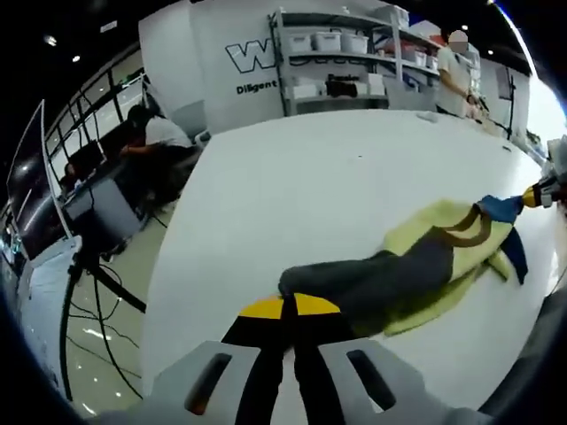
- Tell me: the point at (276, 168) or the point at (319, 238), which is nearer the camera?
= point at (319, 238)
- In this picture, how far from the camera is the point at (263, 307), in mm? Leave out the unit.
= 92
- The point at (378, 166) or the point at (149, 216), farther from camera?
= point at (149, 216)
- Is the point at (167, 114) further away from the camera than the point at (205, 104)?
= no
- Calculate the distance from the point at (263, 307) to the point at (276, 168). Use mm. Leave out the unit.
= 402
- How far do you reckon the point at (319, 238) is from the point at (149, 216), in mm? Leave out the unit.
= 2115
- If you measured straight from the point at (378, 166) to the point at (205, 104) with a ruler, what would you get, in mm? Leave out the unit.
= 2420
